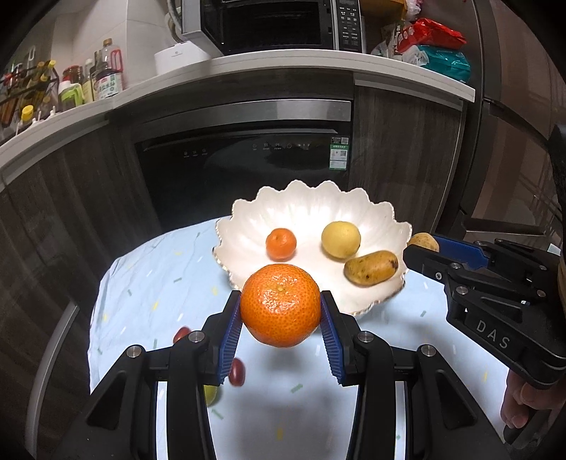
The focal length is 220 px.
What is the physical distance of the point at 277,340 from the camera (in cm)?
9.3

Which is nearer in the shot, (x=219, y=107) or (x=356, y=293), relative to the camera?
(x=356, y=293)

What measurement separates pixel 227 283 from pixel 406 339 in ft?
0.850

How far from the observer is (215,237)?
1.276ft

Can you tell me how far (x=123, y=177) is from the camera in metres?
0.504

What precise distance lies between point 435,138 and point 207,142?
1.925 ft

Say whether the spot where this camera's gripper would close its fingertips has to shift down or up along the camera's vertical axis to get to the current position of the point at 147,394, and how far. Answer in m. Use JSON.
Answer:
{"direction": "down", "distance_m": 0.017}

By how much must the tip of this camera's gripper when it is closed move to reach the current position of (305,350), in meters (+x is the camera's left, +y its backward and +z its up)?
(-0.029, -0.097, -0.092)

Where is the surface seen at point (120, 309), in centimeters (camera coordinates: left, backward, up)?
(25.0, -25.8, -10.6)

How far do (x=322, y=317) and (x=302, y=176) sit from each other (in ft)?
1.547

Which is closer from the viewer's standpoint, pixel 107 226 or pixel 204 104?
pixel 204 104

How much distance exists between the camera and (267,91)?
15.60 inches

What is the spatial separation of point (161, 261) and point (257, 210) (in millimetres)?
195

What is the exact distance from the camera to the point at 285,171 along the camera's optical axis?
523 mm

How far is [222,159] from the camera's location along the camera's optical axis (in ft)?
1.673

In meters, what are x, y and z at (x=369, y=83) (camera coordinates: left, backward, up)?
(-0.195, -0.356, 0.346)

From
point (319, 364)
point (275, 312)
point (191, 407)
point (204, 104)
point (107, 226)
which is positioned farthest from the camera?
point (107, 226)

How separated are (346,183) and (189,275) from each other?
427mm

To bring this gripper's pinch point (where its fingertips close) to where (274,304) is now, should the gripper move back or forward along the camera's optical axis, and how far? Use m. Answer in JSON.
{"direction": "back", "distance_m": 0.034}

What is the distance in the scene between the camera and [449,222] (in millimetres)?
514

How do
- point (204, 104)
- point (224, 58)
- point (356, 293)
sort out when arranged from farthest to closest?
point (204, 104) > point (224, 58) > point (356, 293)

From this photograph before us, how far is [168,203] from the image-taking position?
60.7 cm

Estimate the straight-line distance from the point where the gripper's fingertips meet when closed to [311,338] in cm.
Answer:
14.1

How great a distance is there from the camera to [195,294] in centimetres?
29.2

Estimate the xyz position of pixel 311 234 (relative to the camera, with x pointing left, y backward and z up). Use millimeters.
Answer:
(-54, -379, 12)

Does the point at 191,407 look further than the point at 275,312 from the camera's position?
No

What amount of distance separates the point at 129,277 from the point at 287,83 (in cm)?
49.8
